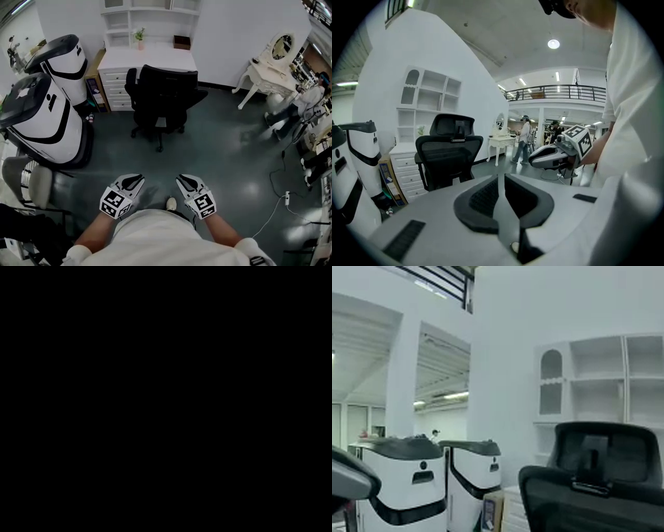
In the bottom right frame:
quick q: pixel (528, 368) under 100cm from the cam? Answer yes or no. no
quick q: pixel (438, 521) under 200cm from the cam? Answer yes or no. yes
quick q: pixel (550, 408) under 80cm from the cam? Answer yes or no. no
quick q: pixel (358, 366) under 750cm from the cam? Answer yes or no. yes
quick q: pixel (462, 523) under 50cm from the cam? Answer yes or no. no
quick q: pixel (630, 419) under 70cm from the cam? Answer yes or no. no
